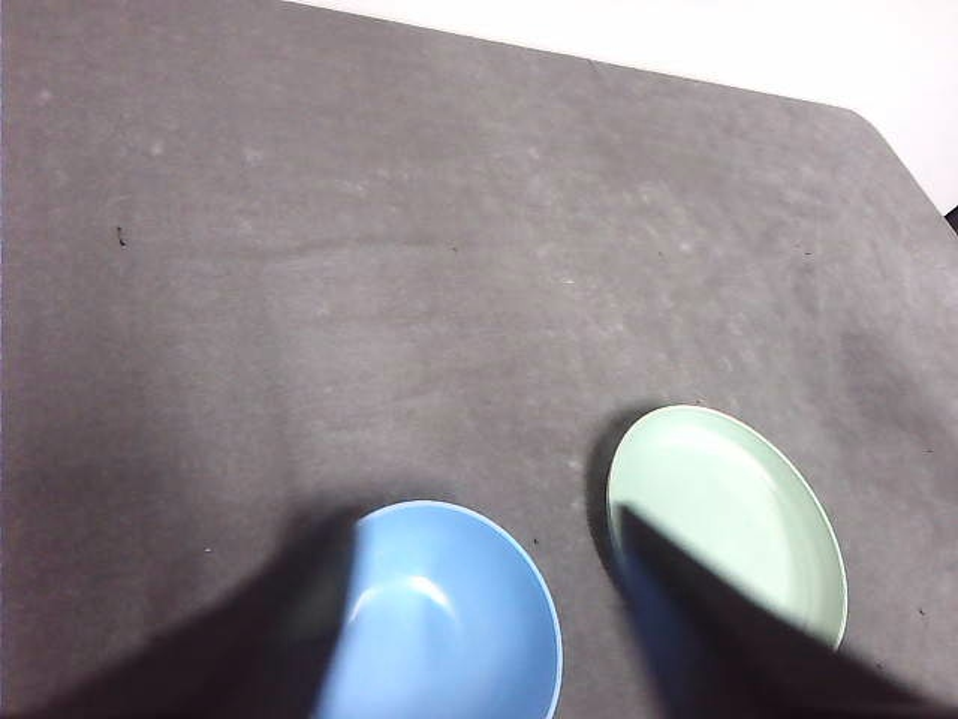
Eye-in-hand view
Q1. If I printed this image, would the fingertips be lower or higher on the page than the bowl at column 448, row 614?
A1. Higher.

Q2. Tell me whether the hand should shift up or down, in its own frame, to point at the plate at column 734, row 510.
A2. Down.

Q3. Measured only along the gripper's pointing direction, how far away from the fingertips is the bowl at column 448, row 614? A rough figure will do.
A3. Approx. 8 inches.

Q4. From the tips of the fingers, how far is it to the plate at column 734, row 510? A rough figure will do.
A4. Approx. 17 inches.

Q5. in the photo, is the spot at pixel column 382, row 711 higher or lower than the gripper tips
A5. Lower.

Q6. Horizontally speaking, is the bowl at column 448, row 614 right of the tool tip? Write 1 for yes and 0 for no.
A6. 0

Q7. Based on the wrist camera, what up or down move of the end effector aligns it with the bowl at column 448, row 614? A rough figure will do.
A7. 8 inches down.

